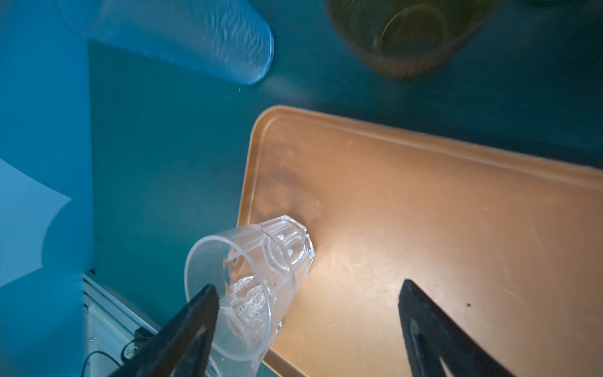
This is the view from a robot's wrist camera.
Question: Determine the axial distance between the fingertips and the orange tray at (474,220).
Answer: Something like 63mm.

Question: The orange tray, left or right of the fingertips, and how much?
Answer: About 130mm right, I think.

